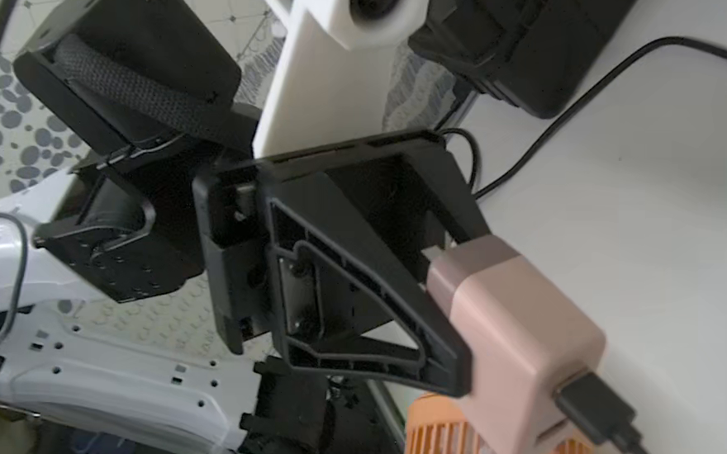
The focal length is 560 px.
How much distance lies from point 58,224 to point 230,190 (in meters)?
0.18

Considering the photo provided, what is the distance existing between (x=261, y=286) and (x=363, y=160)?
56 mm

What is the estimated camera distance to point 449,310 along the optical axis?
150 millimetres

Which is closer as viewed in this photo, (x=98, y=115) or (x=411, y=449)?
(x=98, y=115)

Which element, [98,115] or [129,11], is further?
[98,115]

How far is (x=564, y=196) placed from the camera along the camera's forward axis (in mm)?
526

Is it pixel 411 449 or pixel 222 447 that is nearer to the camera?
pixel 411 449

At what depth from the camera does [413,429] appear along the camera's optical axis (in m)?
0.37

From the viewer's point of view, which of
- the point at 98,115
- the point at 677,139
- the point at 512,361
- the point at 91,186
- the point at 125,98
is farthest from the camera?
the point at 677,139

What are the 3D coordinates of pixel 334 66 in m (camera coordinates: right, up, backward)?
(-0.009, 0.051, -0.194)

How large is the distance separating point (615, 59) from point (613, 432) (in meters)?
0.52

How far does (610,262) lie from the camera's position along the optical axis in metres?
0.45

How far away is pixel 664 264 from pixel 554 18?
25.6cm

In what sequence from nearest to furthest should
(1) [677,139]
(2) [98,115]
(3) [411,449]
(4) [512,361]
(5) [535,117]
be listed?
1. (4) [512,361]
2. (2) [98,115]
3. (3) [411,449]
4. (1) [677,139]
5. (5) [535,117]

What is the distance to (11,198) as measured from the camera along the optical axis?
384 mm

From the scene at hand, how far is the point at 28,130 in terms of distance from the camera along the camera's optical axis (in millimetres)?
678

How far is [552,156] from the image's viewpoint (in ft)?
1.86

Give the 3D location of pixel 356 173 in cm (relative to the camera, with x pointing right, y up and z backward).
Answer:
(-0.1, 1.8, -20.1)

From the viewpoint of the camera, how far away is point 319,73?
194mm

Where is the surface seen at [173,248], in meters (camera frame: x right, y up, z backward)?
(-0.096, -0.010, -0.300)

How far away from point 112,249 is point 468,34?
36.1 centimetres

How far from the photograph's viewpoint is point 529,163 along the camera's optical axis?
1.940ft

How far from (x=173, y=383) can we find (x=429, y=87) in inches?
20.72
